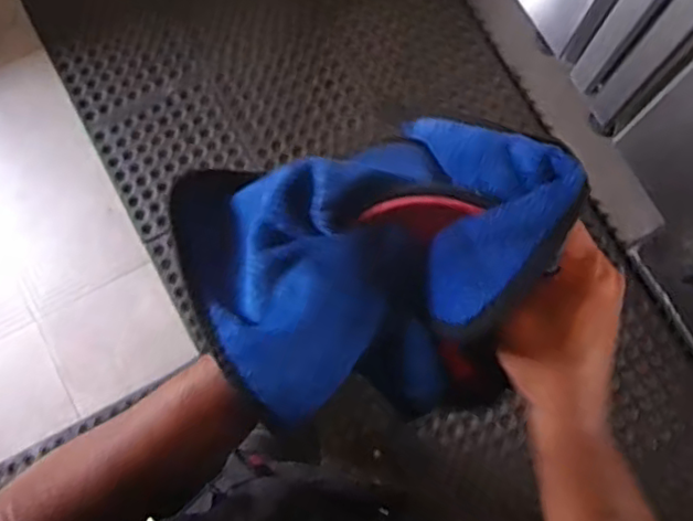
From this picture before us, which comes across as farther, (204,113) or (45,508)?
(204,113)

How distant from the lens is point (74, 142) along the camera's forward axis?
5.349ft

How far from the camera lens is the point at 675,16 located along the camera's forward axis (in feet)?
3.73

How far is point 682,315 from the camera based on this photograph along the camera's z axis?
1.55m

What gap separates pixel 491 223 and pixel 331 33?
1.39 meters

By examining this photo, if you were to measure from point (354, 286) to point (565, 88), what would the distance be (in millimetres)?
1362

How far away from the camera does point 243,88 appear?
65.06 inches

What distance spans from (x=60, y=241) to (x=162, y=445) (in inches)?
52.05

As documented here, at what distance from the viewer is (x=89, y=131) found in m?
1.63

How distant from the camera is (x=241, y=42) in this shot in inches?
65.37

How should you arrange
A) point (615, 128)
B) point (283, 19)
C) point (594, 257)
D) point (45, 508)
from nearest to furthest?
point (594, 257) → point (45, 508) → point (615, 128) → point (283, 19)

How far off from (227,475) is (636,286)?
1.20 m

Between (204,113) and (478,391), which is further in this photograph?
(204,113)

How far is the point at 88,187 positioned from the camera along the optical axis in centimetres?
161.6

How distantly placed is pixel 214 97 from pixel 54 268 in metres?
0.55

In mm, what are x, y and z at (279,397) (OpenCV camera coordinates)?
(-38, 78, 397)

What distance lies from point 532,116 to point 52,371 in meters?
1.28

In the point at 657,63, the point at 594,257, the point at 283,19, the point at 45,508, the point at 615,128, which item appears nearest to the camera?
the point at 594,257

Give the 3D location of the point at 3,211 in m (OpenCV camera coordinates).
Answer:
(-0.809, -0.116, 1.648)

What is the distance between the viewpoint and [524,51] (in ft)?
5.43

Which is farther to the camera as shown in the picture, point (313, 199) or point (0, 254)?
point (0, 254)

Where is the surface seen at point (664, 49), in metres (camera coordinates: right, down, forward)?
(0.547, -0.363, 1.199)

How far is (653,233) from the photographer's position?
154.9 cm
